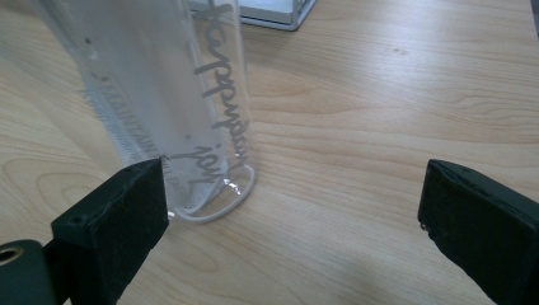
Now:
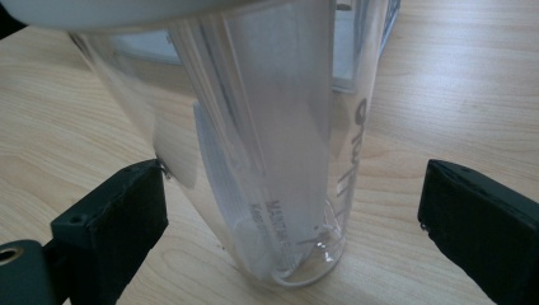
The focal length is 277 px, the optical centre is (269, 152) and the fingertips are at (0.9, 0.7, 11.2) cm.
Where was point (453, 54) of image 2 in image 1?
[384, 2]
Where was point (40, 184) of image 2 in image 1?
out of view
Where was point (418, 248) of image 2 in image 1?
[328, 176]
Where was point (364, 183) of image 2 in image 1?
[281, 119]
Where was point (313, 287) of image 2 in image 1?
[224, 218]
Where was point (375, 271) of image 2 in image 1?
[286, 198]
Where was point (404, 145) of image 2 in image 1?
[325, 84]
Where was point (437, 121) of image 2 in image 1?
[359, 62]
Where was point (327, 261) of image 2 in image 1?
[236, 193]
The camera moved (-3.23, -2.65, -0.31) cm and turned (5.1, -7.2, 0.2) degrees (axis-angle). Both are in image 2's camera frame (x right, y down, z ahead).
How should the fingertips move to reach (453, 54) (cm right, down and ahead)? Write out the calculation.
In image 1: (384, 2)
Lens distortion: small
Corrected for the turn = (384, 2) rotated by (-5.1, 7.2, -0.2) degrees = (420, 24)
Parallax in x = 420 − 453 = -33 px
Pixels from centre = 420 − 269 = 151 px
Depth = (focal length × move right − pixels from centre × move ahead) ÷ parallax = (277 × (-3.23) − 151 × (-0.31)) ÷ (-33) = (-894.71 − (-46.81)) ÷ (-33) = -847.9 ÷ (-33) = 25.7 cm
Right of the camera ≈ 17.3 cm
Down from the camera ≈ -9.2 cm
From the fingertips = (right, down, depth) − fingertips = (17.3, -9.2, 25.7) − (0.9, 0.7, 11.2) = (16.4, -9.9, 14.5) cm
Between the fingers? no
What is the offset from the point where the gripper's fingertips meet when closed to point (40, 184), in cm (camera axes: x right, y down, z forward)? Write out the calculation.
In image 1: out of view, so can't triangulate
Depth by eye ≈ 23.6 cm
Right of the camera ≈ -19.7 cm
Down from the camera ≈ 2.8 cm
From the fingertips = (right, down, depth) − fingertips = (-19.7, 2.8, 23.6) − (0.9, 0.7, 11.2) = (-20.6, 2.1, 12.4) cm
Between the fingers? no
